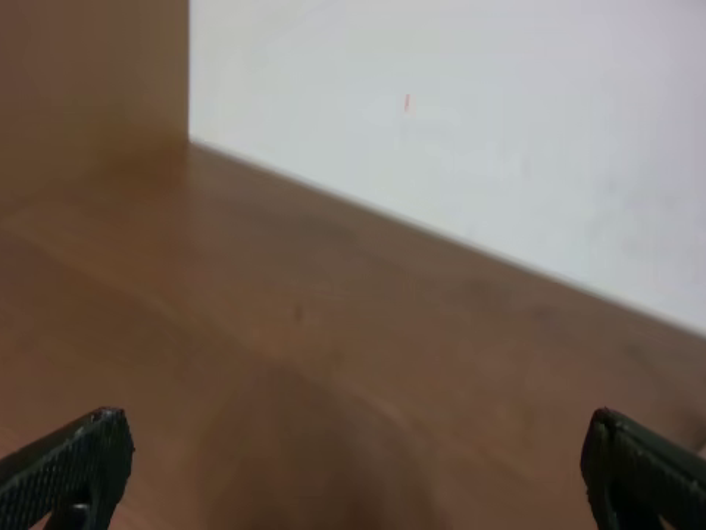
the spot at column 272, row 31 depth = 67.1cm
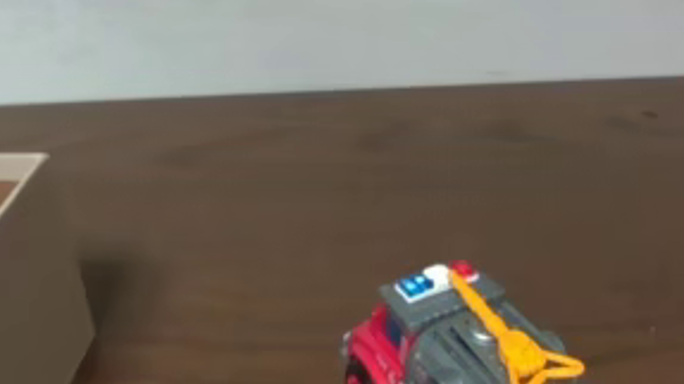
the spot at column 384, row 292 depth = 29.5cm
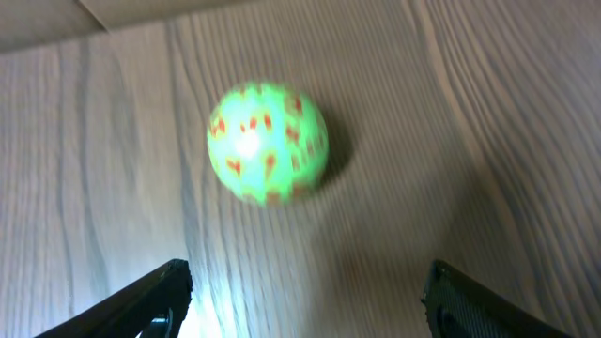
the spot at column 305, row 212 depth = 19.7cm
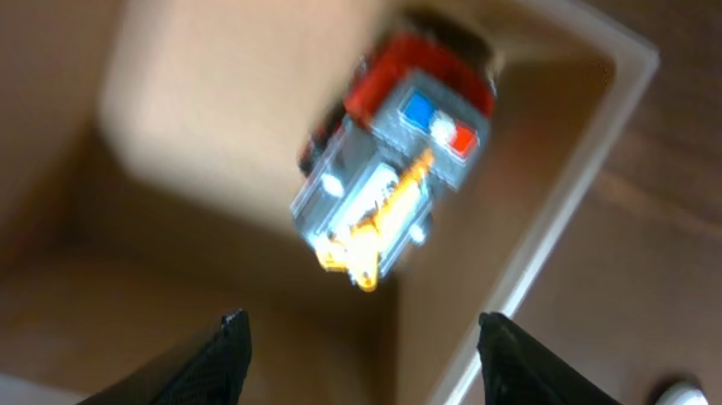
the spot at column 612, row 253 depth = 26.4cm
